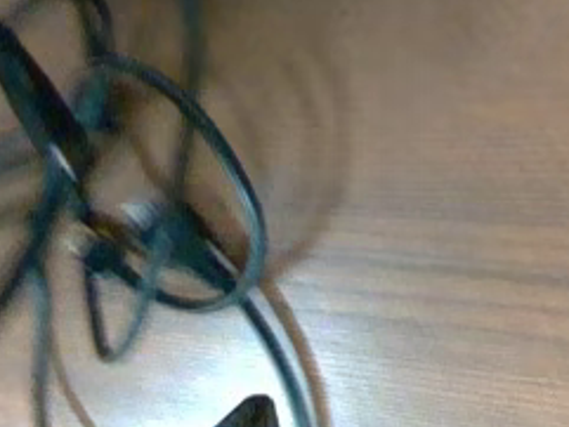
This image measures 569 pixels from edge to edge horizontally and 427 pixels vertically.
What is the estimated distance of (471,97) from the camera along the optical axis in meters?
0.226

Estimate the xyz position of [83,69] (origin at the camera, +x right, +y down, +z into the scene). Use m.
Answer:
(-0.082, -0.061, 0.339)

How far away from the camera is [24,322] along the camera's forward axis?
0.409m

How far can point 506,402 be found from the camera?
0.786ft

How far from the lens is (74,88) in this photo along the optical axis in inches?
13.61

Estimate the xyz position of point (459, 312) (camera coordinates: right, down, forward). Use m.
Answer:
(0.057, 0.032, 0.244)

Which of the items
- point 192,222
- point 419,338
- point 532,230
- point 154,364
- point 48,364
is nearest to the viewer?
point 532,230

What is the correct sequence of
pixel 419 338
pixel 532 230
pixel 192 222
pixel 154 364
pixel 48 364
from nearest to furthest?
pixel 532 230 < pixel 419 338 < pixel 192 222 < pixel 154 364 < pixel 48 364

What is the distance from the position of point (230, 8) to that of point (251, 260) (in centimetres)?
9.3

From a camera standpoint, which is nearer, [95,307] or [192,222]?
[192,222]

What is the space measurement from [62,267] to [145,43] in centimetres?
12.2

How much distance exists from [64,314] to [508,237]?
0.768 feet

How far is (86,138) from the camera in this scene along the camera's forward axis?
34.0 centimetres

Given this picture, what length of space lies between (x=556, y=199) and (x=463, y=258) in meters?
0.038

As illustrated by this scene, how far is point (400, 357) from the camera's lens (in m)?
0.264

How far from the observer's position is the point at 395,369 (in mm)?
266

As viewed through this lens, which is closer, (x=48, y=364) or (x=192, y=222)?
(x=192, y=222)

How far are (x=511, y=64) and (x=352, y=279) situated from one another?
95 mm

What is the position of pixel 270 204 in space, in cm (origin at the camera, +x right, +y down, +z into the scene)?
(-0.4, -0.4, 28.8)

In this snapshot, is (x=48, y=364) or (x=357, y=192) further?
(x=48, y=364)

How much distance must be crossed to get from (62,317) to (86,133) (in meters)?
0.097

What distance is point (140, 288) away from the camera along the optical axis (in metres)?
0.345

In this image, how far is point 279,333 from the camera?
0.979ft
